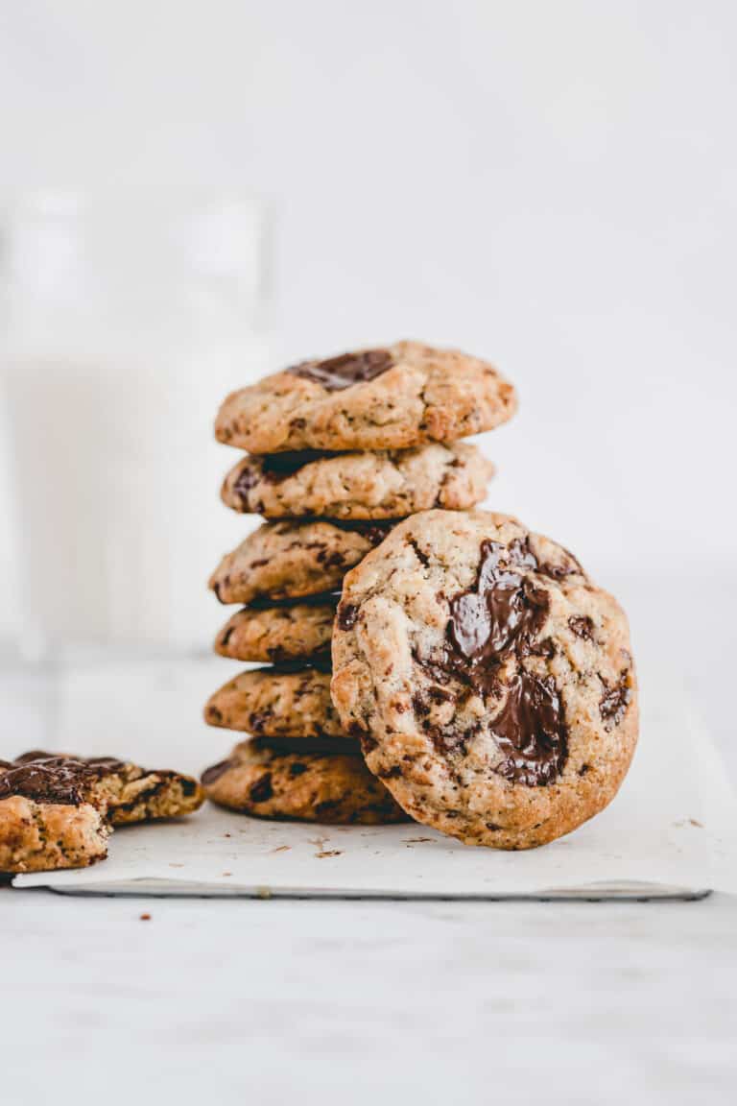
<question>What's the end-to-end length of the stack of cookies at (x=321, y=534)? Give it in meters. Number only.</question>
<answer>0.122</answer>
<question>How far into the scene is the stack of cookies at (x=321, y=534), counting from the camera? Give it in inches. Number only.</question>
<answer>21.9</answer>
